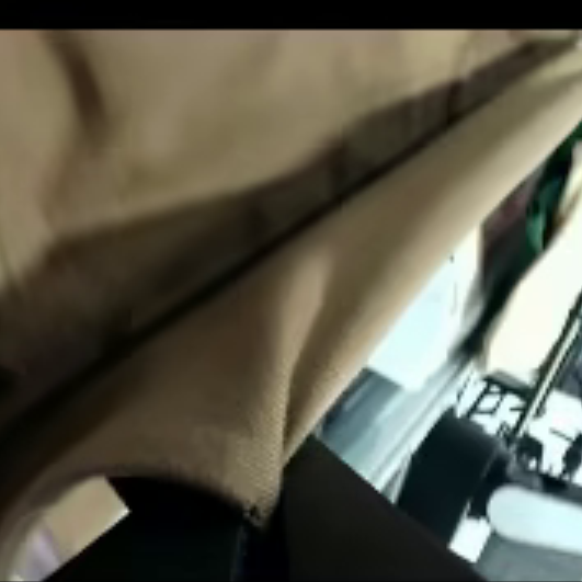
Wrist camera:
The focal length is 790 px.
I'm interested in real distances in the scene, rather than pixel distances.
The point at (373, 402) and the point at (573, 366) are 2783 mm apart.
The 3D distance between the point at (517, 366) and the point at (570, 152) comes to 314 mm.
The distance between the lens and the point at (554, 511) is 792 mm.
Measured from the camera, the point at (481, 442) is 836 mm away.
